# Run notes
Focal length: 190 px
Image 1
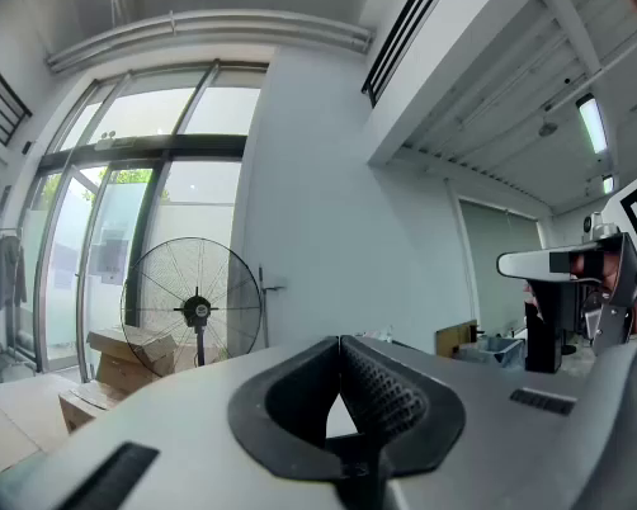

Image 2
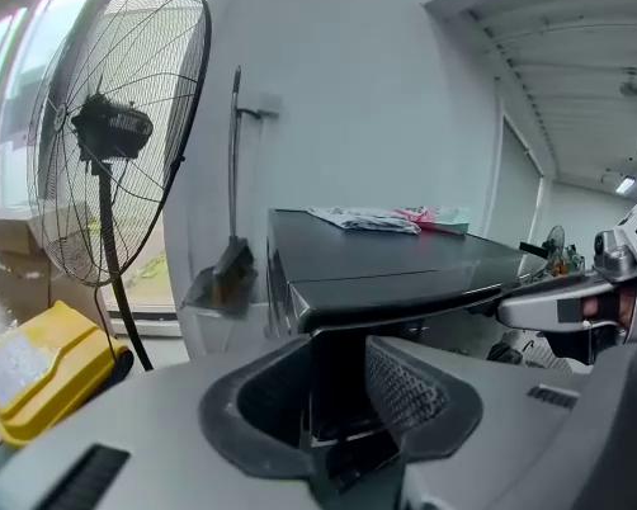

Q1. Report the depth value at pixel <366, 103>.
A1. 0.76 m.

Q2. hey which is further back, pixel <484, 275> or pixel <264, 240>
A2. Pixel <264, 240>.

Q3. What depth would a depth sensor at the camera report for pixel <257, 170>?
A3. 0.71 m.

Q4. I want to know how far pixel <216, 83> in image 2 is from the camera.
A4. 0.53 m.

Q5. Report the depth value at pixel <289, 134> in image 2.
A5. 0.70 m.

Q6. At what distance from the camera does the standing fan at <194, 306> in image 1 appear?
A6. 1.06 m.

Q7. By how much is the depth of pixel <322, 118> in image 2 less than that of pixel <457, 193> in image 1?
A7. 1.46 m.

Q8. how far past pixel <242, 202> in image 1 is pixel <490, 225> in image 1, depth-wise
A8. 0.83 m.

